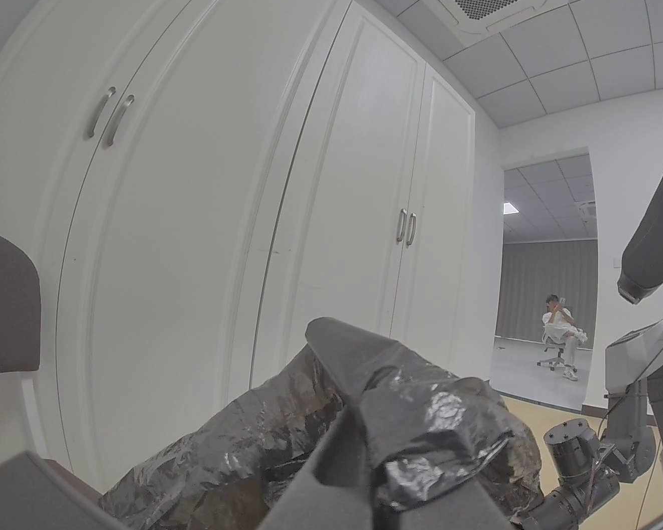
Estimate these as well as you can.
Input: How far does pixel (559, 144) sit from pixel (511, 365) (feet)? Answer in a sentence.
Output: As the crow flies, pixel (511, 365) to pixel (559, 144) is 10.4 feet.
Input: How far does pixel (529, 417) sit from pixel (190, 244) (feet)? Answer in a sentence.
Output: As the crow flies, pixel (190, 244) to pixel (529, 417) is 7.6 feet.
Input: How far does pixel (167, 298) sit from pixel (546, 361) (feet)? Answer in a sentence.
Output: As the crow flies, pixel (546, 361) to pixel (167, 298) is 14.6 feet.
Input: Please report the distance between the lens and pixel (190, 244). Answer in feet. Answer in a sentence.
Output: In this image, the depth of pixel (190, 244) is roughly 1.6 feet.
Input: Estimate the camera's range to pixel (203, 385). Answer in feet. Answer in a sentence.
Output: The camera's distance to pixel (203, 385) comes out to 1.6 feet.
